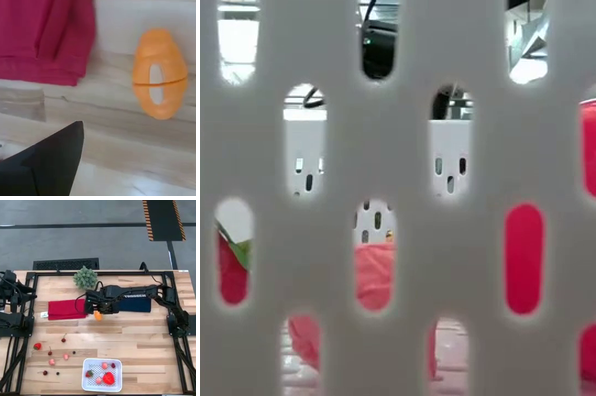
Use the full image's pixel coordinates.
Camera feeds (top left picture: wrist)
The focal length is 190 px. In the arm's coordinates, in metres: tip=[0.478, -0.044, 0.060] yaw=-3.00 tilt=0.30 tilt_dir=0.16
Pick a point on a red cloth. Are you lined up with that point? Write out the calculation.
Red cloth: at (14, 29)
Where the gripper would land: (152, 101)
Offset right in the picture ≈ -0.136 m
Offset up in the picture ≈ 0.051 m
Picture right, in the arm's axes = (cos(yaw), sin(yaw)) = (cos(-3.00), sin(-3.00)) = (-0.990, -0.141)
Picture up, in the arm's axes = (-sin(yaw), cos(yaw)) = (0.141, -0.990)
Move = offset right × picture right + offset up × picture up = -0.136 × (-0.990, -0.141) + 0.051 × (0.141, -0.990) = (0.142, -0.031) m
Target = tip + move = (0.478, -0.044) + (0.142, -0.031) = (0.620, -0.075) m
Length of the move = √(0.142² + (-0.031)²) = 0.145 m
Lined up (within 0.02 m)? 0.145 ≥ 0.02, so no
